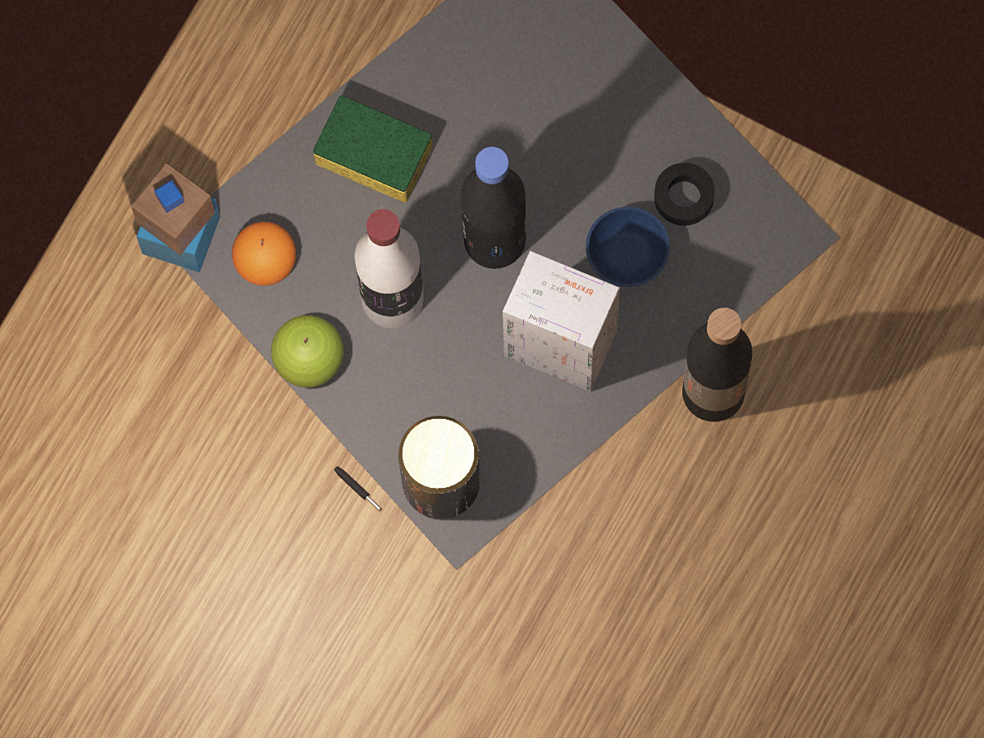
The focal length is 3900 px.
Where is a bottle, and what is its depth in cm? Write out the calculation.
Location: (494, 211)
Opposite edges: (462, 207), (525, 207)
Span in the image = 525 − 462 = 63 px
Actual span ≈ 5.9 cm
Depth = focal length × actual span / span in the image = 3900 × 5.9 / 63 = 365.2 cm
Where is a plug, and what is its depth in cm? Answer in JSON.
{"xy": [355, 486], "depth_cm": 369.0}
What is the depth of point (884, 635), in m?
3.653
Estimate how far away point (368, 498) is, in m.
3.689
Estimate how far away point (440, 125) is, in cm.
379.4
